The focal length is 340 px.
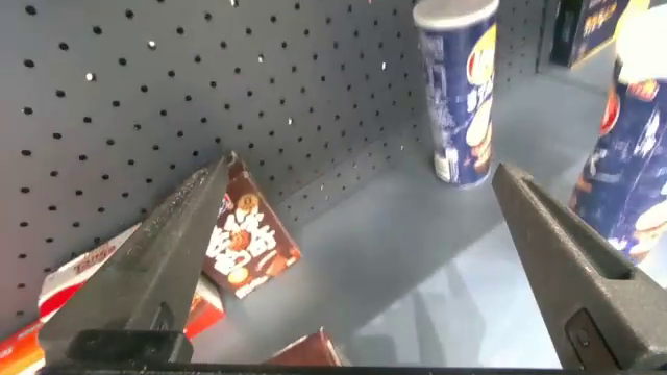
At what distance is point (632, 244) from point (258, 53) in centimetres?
34.5

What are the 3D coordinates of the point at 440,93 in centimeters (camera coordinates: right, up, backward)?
(10.2, 9.3, -32.5)

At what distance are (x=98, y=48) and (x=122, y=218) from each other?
15.2 cm

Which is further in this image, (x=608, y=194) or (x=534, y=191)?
(x=608, y=194)

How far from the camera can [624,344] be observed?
6.7cm

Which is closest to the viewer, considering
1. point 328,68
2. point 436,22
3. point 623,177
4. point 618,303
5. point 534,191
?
point 618,303

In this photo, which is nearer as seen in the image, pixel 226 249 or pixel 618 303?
pixel 618 303

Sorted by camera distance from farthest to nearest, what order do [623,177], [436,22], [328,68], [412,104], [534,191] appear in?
1. [412,104]
2. [328,68]
3. [436,22]
4. [623,177]
5. [534,191]

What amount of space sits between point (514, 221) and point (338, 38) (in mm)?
277

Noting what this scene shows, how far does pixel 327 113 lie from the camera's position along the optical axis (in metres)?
0.374

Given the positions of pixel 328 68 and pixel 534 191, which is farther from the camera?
pixel 328 68

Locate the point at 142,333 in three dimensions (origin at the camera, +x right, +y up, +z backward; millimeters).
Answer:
(-36, -27, -63)

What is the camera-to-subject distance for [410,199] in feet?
1.396

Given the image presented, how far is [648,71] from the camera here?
184 mm

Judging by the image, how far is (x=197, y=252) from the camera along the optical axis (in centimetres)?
9.9

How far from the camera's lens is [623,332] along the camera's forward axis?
6.8 cm

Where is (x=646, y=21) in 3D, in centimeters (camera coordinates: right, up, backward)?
(18.2, 9.8, -19.7)

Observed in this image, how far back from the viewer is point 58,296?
28.2 centimetres

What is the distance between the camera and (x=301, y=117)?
1.180 ft

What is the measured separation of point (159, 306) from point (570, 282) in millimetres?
98

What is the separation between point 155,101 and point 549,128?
467 mm

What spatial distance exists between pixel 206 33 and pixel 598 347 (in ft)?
0.990

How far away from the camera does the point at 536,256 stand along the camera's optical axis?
0.322 ft
